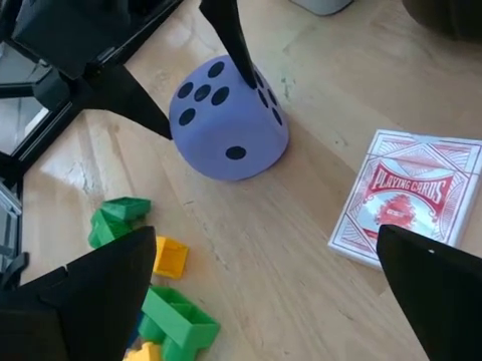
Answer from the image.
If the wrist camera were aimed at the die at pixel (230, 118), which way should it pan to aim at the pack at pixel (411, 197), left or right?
right
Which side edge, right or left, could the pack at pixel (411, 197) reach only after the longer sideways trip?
left
